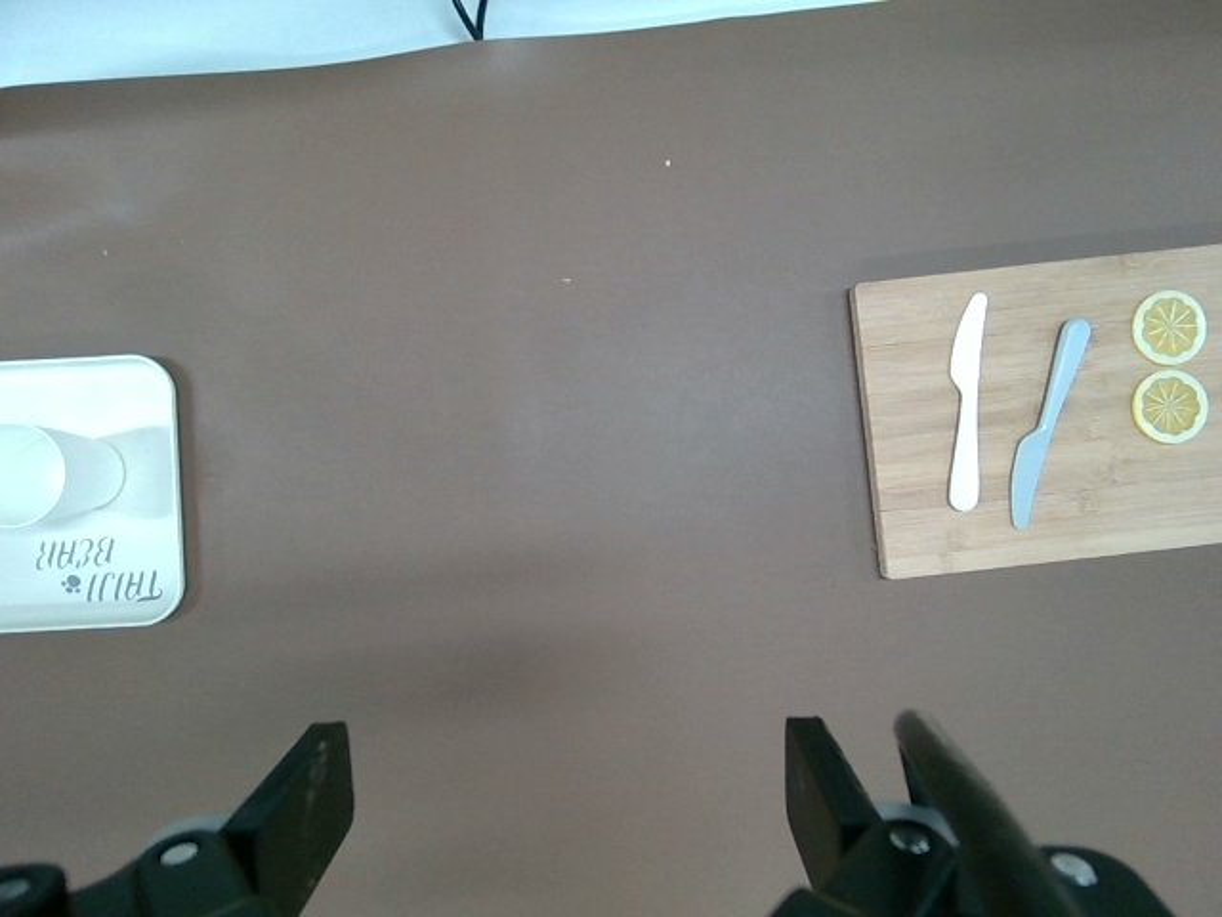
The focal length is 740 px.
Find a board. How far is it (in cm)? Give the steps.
Pixel: (1117, 491)
Edge pixels: (1034, 263), (1066, 558)
Size in pixels = sqrt((1066 - 1034)^2 + (558 - 263)^2) = 297 px
Physical size: about 23.8 cm
Distance from the camera = focal length * physical size / size in pixels = 740 * 23.8 / 297 = 59.3 cm
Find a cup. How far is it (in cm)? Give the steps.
Pixel: (58, 472)
Edge pixels: (62, 432), (62, 516)
Size in pixels = 516 - 432 = 84 px
Physical size: about 6.1 cm
Distance from the camera = focal length * physical size / size in pixels = 740 * 6.1 / 84 = 53.7 cm
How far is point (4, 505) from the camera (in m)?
0.54
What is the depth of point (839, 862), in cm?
10.9
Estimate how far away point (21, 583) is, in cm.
59.9
